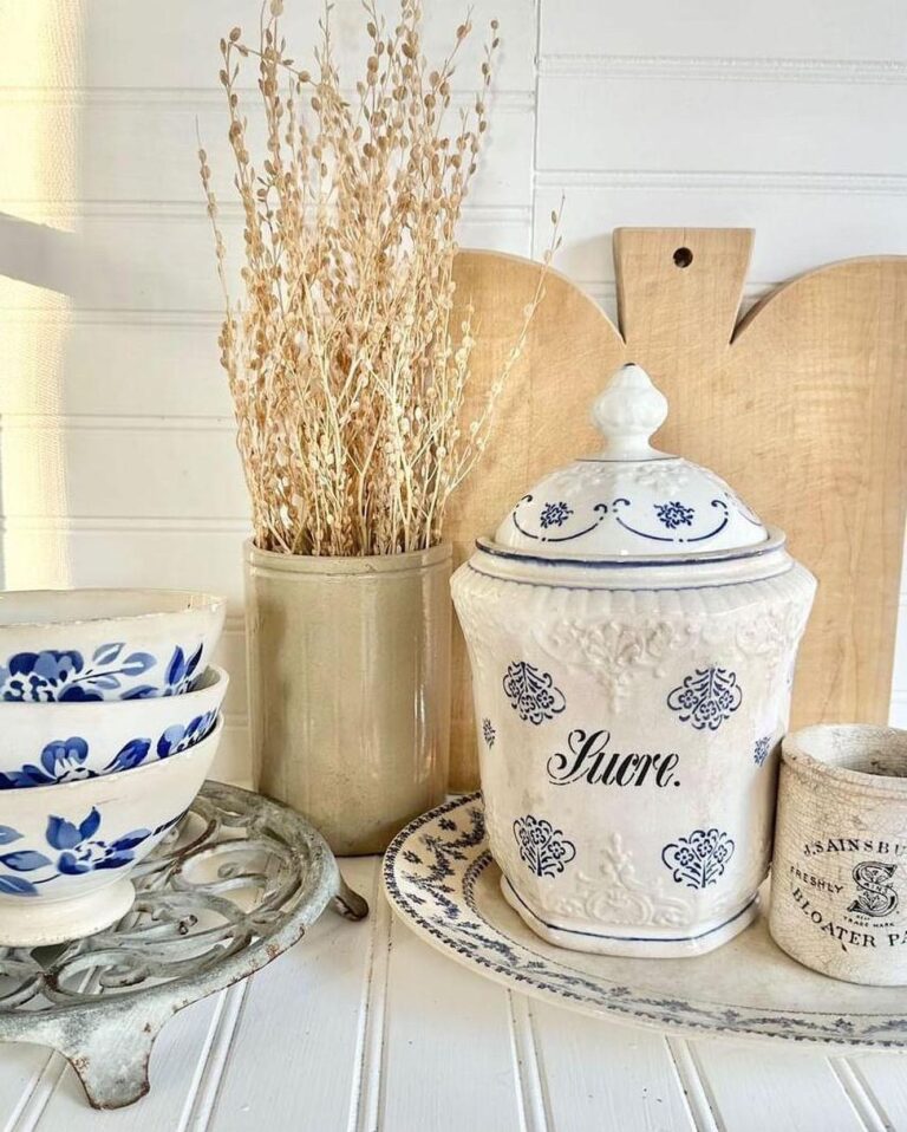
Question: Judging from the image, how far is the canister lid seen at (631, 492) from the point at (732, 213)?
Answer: approximately 204 millimeters

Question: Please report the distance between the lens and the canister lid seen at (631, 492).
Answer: approximately 527 millimeters

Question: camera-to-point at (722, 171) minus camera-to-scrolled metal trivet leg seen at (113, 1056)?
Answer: approximately 196 millimeters

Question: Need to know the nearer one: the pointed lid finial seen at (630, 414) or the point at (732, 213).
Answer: the pointed lid finial seen at (630, 414)

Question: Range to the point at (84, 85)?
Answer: approximately 654 millimeters

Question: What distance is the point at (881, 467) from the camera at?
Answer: approximately 662 millimeters

